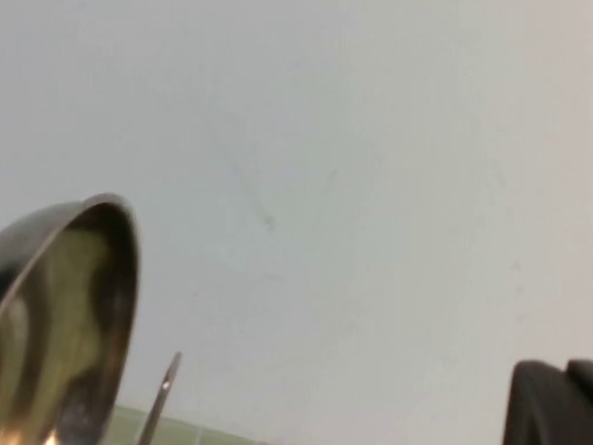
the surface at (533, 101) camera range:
55.5 centimeters.
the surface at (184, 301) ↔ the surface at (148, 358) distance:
6.3 centimeters.
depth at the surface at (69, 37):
55.5 centimeters.
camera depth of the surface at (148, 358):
61.9 centimeters.
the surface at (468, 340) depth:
61.0 centimeters.
